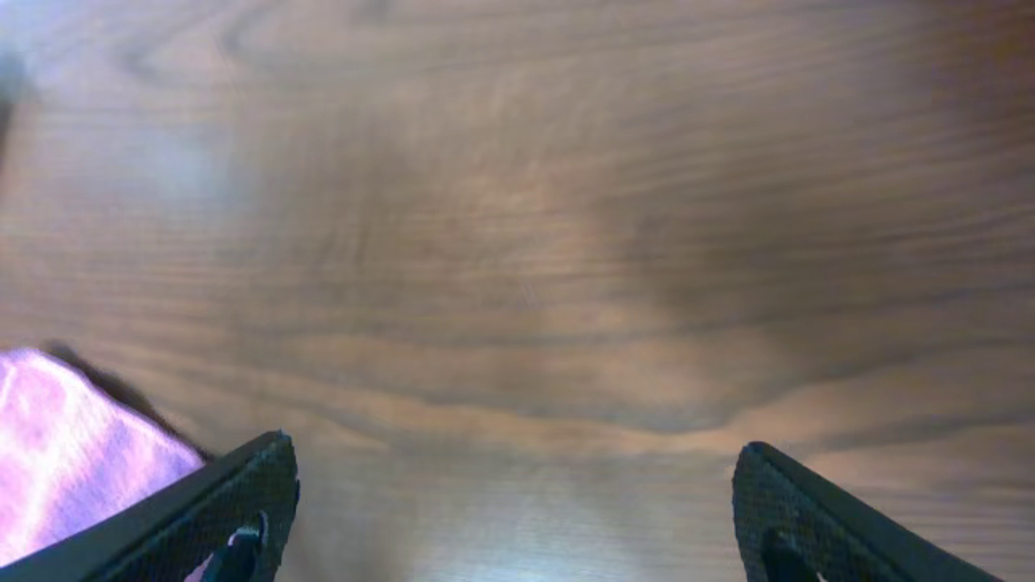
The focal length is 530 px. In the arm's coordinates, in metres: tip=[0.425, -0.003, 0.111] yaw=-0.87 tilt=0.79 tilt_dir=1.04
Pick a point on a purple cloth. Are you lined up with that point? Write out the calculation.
Purple cloth: at (88, 458)
Going straight down, the gripper lands at: (610, 468)
Gap right in the image ≈ -0.277 m
Gap up in the image ≈ 0.001 m
Image right, in the arm's axes = (cos(yaw), sin(yaw)) = (cos(-0.87), sin(-0.87)) = (0.645, -0.764)
Image up, in the arm's axes = (-sin(yaw), cos(yaw)) = (0.764, 0.645)
Move = gap right × image right + gap up × image up = -0.277 × (0.645, -0.764) + 0.001 × (0.764, 0.645) = (-0.178, 0.212) m
New position = tip + move = (0.425, -0.003) + (-0.178, 0.212) = (0.247, 0.209) m
Length of the move = √((-0.178)² + 0.212²) = 0.277 m
Lined up (within 0.02 m)? 0.277 ≥ 0.02, so no
